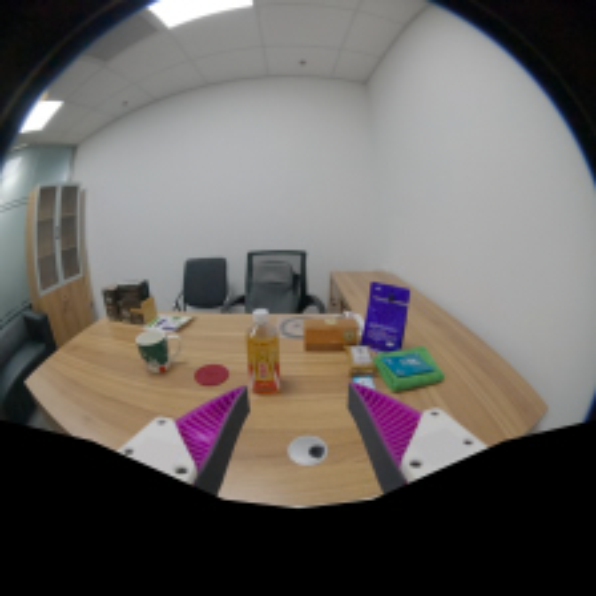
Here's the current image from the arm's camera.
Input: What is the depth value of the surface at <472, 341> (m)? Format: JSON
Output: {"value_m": 0.66}
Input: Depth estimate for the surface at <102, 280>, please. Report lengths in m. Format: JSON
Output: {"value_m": 1.93}
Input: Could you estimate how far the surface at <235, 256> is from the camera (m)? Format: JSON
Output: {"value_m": 1.96}
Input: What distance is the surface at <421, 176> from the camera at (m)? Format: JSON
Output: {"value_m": 1.07}
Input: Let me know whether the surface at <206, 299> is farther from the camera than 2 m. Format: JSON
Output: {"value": false}
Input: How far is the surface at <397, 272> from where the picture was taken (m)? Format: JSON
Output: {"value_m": 1.57}
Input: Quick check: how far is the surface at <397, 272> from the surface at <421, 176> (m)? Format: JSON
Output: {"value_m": 0.72}
